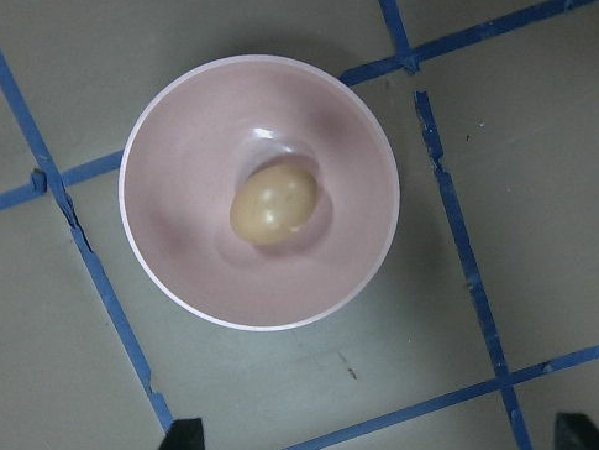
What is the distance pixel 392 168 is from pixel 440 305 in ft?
0.398

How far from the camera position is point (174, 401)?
401 mm

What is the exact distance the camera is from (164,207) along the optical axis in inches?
13.22

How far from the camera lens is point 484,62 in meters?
0.347

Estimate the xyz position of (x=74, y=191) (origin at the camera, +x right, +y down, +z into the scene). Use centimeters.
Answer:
(-14.1, -2.1, 36.8)

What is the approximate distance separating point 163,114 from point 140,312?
148 millimetres

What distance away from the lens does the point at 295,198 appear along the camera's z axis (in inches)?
13.05

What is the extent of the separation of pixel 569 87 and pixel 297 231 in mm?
194

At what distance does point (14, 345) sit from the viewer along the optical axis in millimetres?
392

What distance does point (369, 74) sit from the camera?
1.148 feet

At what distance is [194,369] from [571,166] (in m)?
0.285

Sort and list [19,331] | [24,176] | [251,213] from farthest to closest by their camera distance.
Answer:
[19,331] → [24,176] → [251,213]

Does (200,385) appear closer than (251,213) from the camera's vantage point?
No

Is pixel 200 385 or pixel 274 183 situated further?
pixel 200 385

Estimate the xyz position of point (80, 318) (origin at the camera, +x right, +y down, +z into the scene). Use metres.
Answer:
(-0.144, 0.062, 0.387)

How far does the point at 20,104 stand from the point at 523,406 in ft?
1.272

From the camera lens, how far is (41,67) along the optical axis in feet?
1.152

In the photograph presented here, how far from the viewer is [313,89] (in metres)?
0.306

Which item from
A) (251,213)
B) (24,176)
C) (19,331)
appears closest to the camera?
(251,213)

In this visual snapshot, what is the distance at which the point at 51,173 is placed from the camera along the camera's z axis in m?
0.366

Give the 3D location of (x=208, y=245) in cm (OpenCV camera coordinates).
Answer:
(-5.7, 1.3, 36.0)

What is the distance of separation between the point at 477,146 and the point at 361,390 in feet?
0.603
